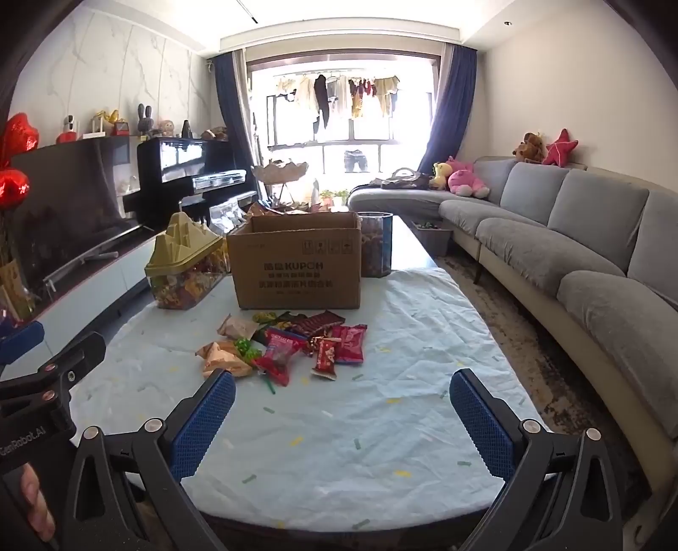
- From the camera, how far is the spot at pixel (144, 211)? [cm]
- 156.6 centimetres.
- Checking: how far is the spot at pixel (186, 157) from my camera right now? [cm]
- 176.5 centimetres.
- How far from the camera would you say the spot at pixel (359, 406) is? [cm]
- 28.1 centimetres.
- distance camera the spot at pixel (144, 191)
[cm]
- 149.3 centimetres.
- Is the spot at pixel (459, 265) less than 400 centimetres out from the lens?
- Yes.
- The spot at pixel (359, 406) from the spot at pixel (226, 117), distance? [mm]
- 3229 millimetres.
